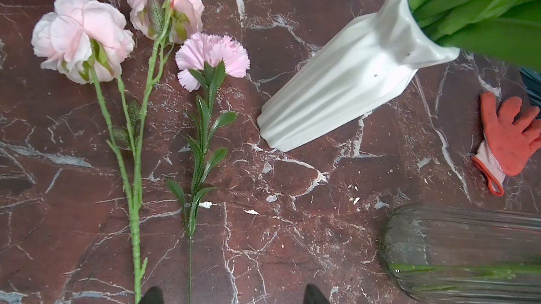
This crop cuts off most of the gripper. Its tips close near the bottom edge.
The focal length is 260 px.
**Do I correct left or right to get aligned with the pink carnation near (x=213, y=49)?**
That's left.

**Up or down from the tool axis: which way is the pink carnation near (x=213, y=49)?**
Move the gripper up.

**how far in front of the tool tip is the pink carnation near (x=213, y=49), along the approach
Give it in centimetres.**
Still 19.4 cm.

